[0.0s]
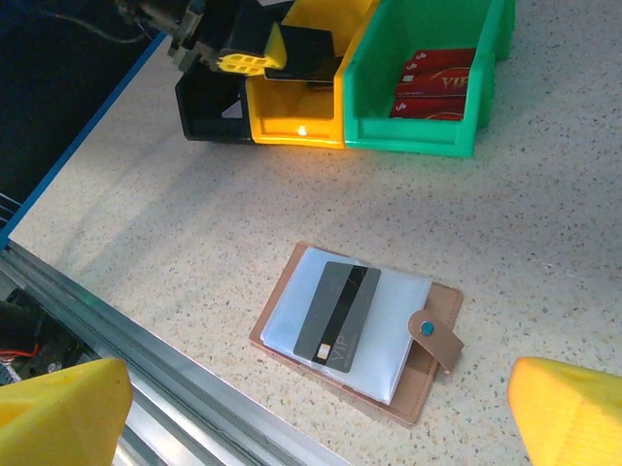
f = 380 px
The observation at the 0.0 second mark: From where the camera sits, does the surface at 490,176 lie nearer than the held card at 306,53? yes
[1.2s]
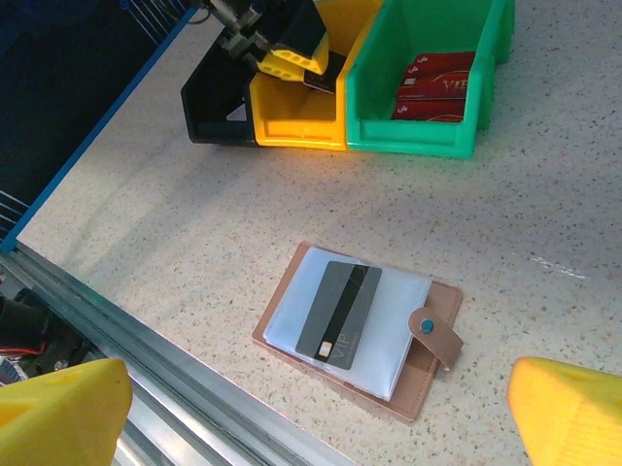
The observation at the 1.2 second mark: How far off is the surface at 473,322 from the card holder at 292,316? around 14.8cm
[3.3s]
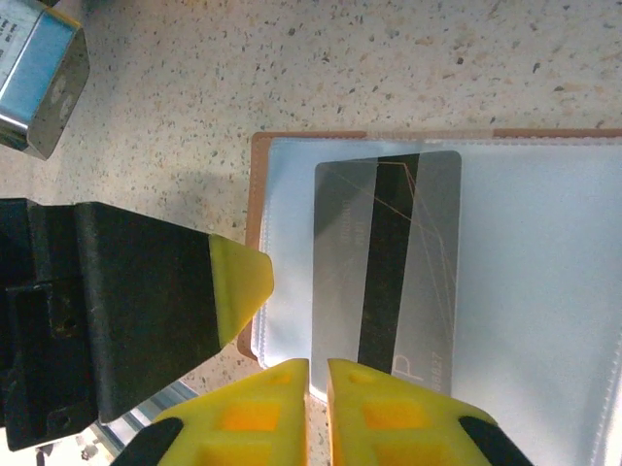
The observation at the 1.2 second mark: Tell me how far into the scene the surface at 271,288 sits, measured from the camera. around 37.3cm
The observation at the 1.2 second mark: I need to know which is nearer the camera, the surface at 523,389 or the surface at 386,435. the surface at 523,389
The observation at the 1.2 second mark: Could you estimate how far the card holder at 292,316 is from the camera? around 33.5cm
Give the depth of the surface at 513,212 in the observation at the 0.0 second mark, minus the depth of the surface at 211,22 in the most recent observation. 11.1cm
